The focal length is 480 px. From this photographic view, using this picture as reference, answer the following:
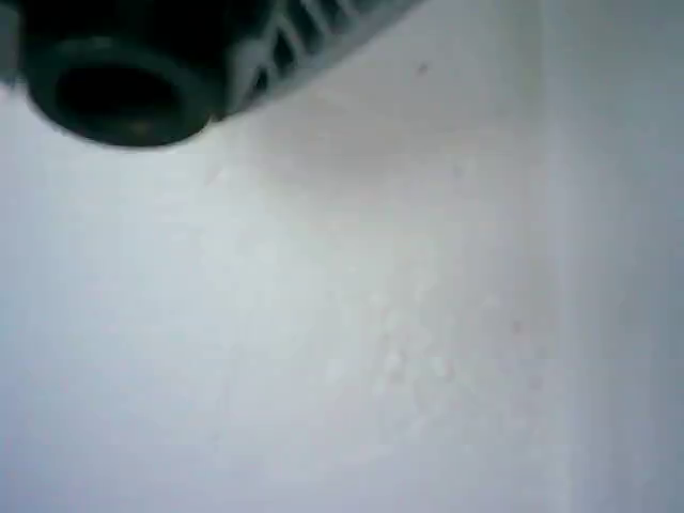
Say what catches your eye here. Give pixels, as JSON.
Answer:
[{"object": "sleeve", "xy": [118, 93]}]

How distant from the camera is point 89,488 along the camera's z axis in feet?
0.53
